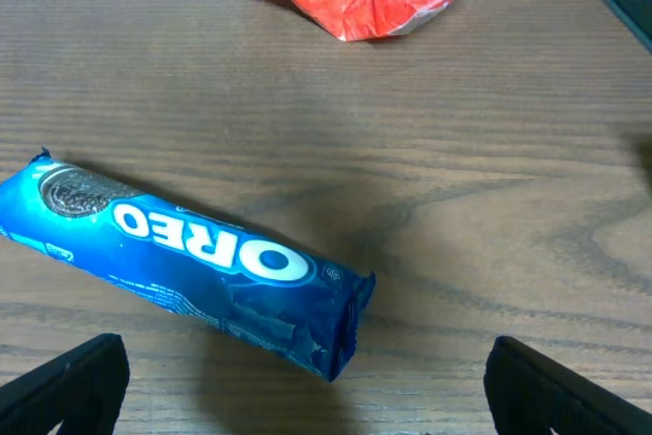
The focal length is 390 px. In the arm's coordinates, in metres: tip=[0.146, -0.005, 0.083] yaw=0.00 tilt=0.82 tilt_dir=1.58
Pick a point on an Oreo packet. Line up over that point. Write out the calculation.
Oreo packet: at (278, 296)
Spot straight below the gripper: (302, 360)
Gap right in the picture ≈ -0.010 m
Gap up in the picture ≈ 0.024 m
Picture right, in the arm's axes = (cos(yaw), sin(yaw)) = (cos(0.00), sin(0.00)) = (1.000, 0.000)
Picture up, in the arm's axes = (-sin(yaw), cos(yaw)) = (0.000, 1.000)
Move = gap right × picture right + gap up × picture up = -0.010 × (1.000, 0.000) + 0.024 × (0.000, 1.000) = (-0.010, 0.024) m
New position = tip + move = (0.146, -0.005) + (-0.010, 0.024) = (0.136, 0.019) m
Length of the move = √((-0.010)² + 0.024²) = 0.026 m
Lined up before moving (within 0.02 m)? 0.026 ≥ 0.02, so no
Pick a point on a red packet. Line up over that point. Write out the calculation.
Red packet: at (357, 19)
Spot straight below the gripper: (302, 360)
Gap right in the picture ≈ 0.033 m
Gap up in the picture ≈ 0.195 m
Picture right, in the arm's axes = (cos(yaw), sin(yaw)) = (cos(0.00), sin(0.00)) = (1.000, 0.000)
Picture up, in the arm's axes = (-sin(yaw), cos(yaw)) = (0.000, 1.000)
Move = gap right × picture right + gap up × picture up = 0.033 × (1.000, 0.000) + 0.195 × (0.000, 1.000) = (0.033, 0.195) m
New position = tip + move = (0.146, -0.005) + (0.033, 0.195) = (0.179, 0.190) m
Length of the move = √(0.033² + 0.195²) = 0.198 m
Lined up before moving (within 0.02 m)? 0.198 ≥ 0.02, so no
